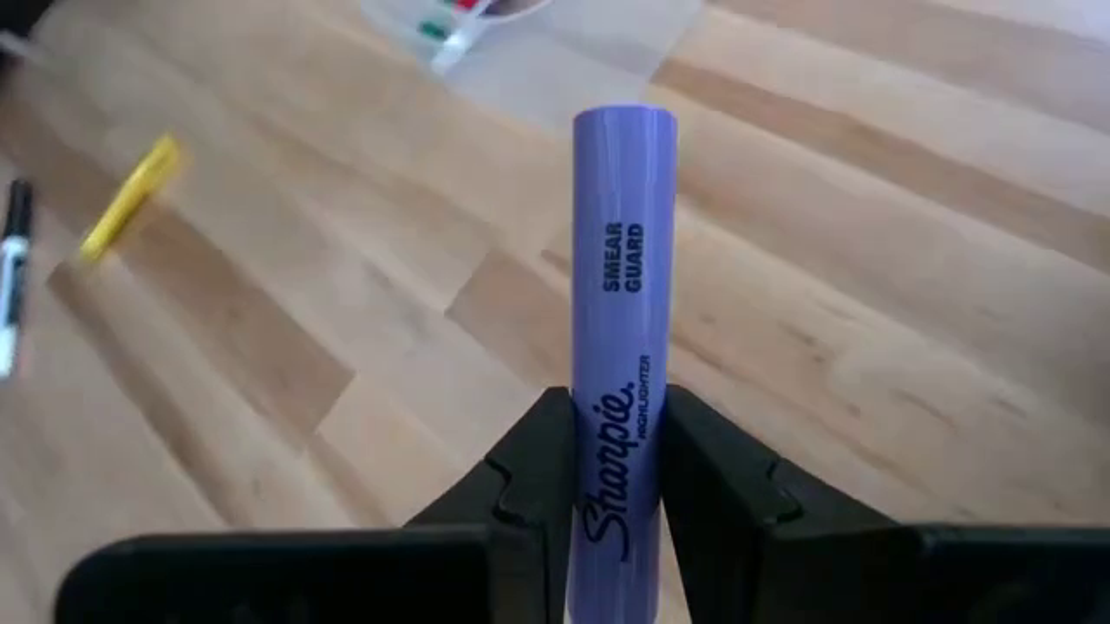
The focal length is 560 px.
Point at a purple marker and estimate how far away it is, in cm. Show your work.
Position in the image: (626, 136)
Endpoints: (573, 364), (665, 365)
Size in pixels = √((665 - 573)² + (365 - 364)²) = 92 px
Real size ≈ 1.5 cm
Distance from the camera = focal length × real size / size in pixels = 560 × 1.5 / 92 = 9.1 cm
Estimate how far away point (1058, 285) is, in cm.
17.2
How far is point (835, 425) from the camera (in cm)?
18.1
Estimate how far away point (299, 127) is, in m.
0.30
